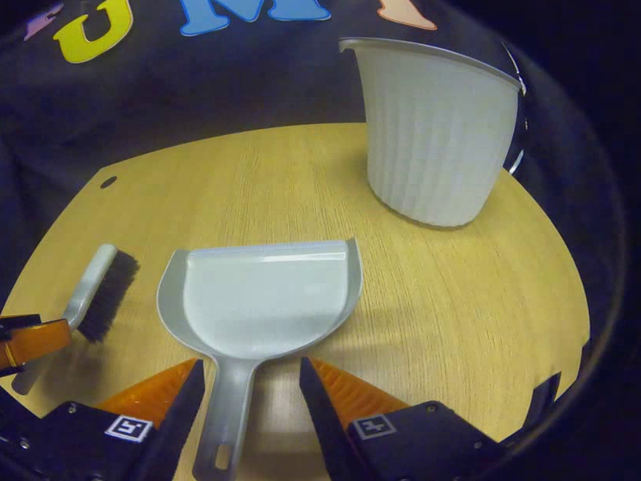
Question: Depth reading at the spot at (425, 251), in cm? Just the number.
Answer: 27.8

Question: How far into the scene is the spot at (136, 310), counting from the camera, in cm? Just the number.
Answer: 21.2

Question: Estimate how far from the lens the spot at (437, 249) is. (Unit: cm) Just the number.
Answer: 28.0

Question: Which is further off, the spot at (324, 413) or the spot at (380, 213)?
Answer: spot at (380, 213)

Question: I want to know how far the spot at (263, 158) is from the camera. (Unit: cm) Just the number.
Answer: 44.1

Question: How far does the spot at (437, 249) sit from the spot at (425, 251), in cm? Just the number.
Answer: 1.9

Question: For the log: distance between the spot at (324, 413) and the spot at (136, 310), in cm? Just the number.
Answer: 24.5

Question: Can you tell how far the spot at (143, 241) is from the camera, in cm? Just the number.
Answer: 29.2

